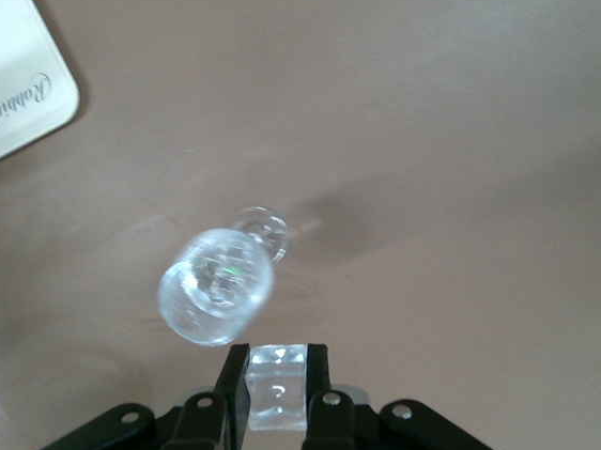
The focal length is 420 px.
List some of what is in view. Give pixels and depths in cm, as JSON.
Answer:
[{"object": "glassy ice cube", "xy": [277, 387], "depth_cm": 14.1}]

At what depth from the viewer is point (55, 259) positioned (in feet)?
1.644

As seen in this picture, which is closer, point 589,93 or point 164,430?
point 164,430

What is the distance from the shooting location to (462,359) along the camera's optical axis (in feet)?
1.585

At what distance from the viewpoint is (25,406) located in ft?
1.796

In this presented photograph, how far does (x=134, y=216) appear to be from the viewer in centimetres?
48.1

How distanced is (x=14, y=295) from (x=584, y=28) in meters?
0.709

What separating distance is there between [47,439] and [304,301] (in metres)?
0.400

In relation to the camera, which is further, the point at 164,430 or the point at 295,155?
the point at 295,155

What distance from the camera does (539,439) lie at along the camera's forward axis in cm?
49.5

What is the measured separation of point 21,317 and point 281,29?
1.543 ft

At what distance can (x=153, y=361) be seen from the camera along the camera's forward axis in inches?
20.38

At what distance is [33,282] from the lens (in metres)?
0.510

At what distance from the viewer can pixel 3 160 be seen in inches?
18.98

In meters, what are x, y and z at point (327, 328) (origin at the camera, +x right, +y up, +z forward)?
(0.032, -0.122, 0.490)

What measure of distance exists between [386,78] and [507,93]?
126 mm

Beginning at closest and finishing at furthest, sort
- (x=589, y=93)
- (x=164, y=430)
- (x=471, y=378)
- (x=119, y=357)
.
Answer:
(x=164, y=430)
(x=589, y=93)
(x=471, y=378)
(x=119, y=357)

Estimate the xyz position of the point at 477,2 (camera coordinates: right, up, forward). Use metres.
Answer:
(0.178, 0.224, 0.406)
